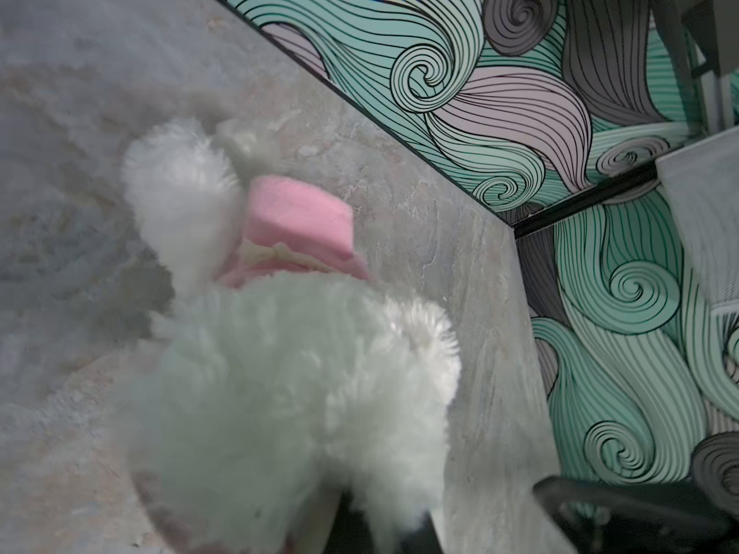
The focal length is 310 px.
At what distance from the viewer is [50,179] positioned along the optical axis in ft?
0.73

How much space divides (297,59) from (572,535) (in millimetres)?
561

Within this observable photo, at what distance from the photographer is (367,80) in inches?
19.86

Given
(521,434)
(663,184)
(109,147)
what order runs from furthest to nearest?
(663,184)
(521,434)
(109,147)

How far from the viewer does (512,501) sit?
0.46 meters

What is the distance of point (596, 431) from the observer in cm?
61.8

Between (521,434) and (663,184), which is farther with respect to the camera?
(663,184)

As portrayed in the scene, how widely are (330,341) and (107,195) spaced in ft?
0.86

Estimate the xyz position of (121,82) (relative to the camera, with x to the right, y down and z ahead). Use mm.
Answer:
(-212, -156, 275)

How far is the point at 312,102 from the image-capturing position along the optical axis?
429 millimetres

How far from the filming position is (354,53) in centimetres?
47.1

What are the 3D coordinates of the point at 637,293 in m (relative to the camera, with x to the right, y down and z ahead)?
(0.551, 0.032, 0.624)

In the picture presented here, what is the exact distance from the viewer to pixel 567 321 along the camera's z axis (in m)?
0.70

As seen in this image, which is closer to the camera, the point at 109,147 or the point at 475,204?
the point at 109,147

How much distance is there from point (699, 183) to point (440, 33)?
1.701 feet

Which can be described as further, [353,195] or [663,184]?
[663,184]

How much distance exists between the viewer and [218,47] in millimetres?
354

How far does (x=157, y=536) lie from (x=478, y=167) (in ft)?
2.33

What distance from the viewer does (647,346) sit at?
1.941 ft

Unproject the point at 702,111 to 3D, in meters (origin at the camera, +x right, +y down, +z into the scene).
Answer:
(0.586, -0.273, 0.539)

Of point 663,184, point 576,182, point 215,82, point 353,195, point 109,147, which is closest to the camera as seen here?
point 109,147

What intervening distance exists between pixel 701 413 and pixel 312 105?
2.597 ft

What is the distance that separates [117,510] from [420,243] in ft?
1.41
